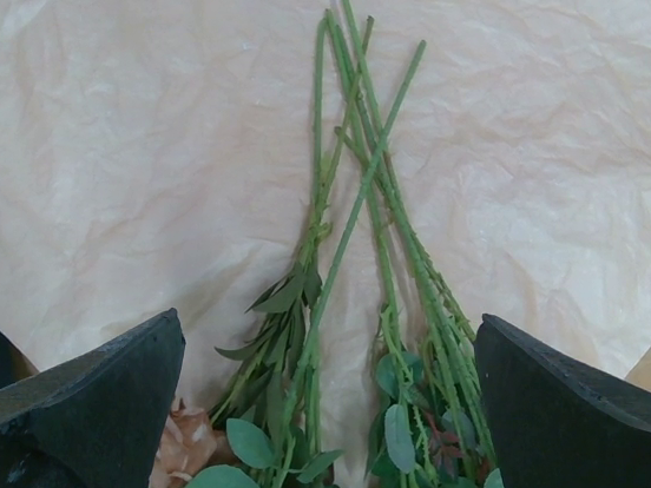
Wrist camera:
### How far should the hand move laterally to line up with the paper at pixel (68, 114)? Answer in metres. Leave out the unit. Positive means right.
-0.17

### In the direction the fingers point, how far is the paper ahead of the jaws? Answer in metres. Leave out the unit.
0.20

